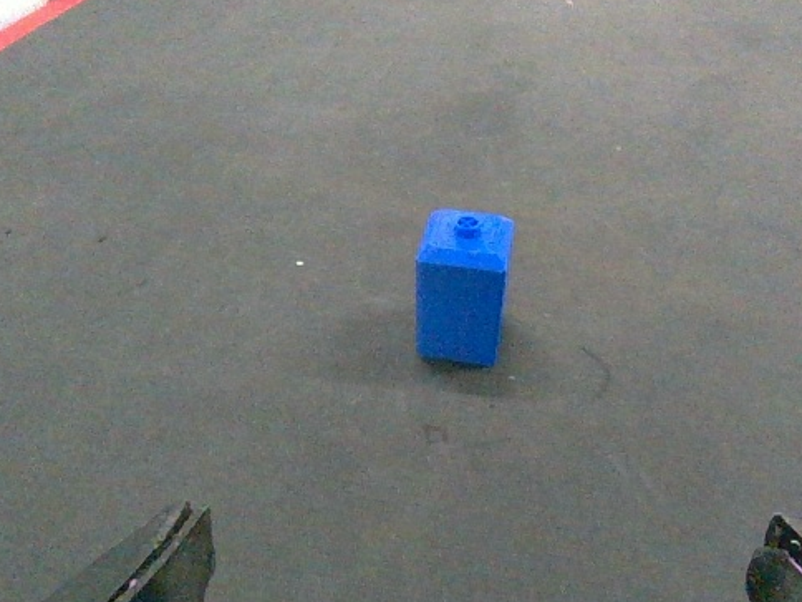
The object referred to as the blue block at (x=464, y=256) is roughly 8 centimetres long.
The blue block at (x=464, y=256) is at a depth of 33 centimetres.
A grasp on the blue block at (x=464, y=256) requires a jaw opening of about 4 centimetres.
